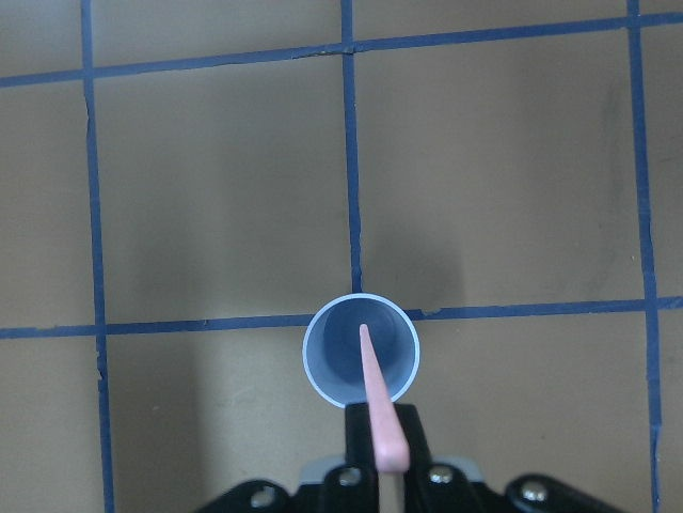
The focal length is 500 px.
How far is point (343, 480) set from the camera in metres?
0.11

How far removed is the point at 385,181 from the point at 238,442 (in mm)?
269

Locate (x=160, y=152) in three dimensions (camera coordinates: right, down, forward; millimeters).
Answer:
(-167, -95, 454)

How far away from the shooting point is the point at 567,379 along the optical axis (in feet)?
1.37

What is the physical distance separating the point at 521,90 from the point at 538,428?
0.29 m

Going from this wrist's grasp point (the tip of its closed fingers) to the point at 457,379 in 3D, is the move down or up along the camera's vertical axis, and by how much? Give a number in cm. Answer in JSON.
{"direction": "down", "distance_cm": 4.9}

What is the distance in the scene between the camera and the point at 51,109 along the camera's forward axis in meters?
0.46

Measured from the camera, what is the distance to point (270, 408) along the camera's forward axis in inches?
17.52

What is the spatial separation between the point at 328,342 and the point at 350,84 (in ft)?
0.73

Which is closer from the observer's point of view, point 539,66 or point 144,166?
point 539,66

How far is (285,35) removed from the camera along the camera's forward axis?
0.44 meters

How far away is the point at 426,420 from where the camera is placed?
431 mm

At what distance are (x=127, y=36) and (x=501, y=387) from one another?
460 millimetres

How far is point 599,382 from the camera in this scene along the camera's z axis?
416 mm

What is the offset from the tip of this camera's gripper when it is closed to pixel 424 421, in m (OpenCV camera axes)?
(0.058, 0.085, 0.271)

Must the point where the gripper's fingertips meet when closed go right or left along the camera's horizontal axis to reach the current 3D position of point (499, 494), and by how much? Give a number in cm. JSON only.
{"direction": "right", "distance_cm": 2.4}

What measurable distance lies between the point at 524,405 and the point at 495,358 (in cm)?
4.6

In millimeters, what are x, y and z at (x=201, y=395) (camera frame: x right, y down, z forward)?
(-130, 127, 451)

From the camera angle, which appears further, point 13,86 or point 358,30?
point 13,86

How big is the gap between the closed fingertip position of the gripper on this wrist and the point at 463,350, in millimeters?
283

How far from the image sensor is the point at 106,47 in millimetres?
458

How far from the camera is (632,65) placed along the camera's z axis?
413mm

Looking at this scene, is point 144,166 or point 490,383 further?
point 144,166

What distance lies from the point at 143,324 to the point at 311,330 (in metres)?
0.20

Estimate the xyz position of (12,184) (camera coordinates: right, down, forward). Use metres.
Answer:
(-0.314, -0.068, 0.468)
